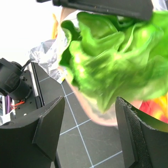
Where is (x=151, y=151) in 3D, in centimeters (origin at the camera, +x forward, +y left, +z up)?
(6.1, -3.1, -3.1)

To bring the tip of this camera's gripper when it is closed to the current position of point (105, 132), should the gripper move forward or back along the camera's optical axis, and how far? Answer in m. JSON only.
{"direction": "forward", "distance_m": 0.192}

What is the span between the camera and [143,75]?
0.440 ft

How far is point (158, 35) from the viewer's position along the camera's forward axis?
0.381ft

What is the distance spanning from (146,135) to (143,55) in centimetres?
8.0

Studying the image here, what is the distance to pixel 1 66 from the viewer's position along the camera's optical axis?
13.95 inches

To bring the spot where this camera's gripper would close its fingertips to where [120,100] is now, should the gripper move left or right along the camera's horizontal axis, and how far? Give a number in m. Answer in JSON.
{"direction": "right", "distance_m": 0.028}

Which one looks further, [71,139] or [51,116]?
[71,139]

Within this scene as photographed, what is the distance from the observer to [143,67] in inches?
5.01

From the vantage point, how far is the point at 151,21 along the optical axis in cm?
12.1

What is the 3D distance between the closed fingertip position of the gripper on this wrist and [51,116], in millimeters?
56

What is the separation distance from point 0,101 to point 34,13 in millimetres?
373

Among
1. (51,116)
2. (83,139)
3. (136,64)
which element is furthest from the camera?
(83,139)

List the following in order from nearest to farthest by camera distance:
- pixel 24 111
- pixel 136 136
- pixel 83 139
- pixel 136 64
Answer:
pixel 136 136 < pixel 136 64 < pixel 83 139 < pixel 24 111

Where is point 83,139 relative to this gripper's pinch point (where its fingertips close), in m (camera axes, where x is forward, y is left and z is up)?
(0.198, 0.006, -0.124)

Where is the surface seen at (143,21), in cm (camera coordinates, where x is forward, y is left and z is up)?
(12.3, -5.5, 5.8)

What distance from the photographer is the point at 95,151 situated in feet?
1.070

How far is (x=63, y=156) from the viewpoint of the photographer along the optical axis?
1.111ft

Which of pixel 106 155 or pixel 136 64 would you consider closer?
pixel 136 64

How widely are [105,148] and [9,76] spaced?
0.301 metres

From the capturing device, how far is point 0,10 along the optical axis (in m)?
0.531

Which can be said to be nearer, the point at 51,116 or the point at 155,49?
the point at 51,116

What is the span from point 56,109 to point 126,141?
0.061m

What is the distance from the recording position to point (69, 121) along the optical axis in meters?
0.383

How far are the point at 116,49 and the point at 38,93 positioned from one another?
38.6 cm

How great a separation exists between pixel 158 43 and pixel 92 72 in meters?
0.067

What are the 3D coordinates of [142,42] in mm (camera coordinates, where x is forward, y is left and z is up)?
(120, -53, 37)
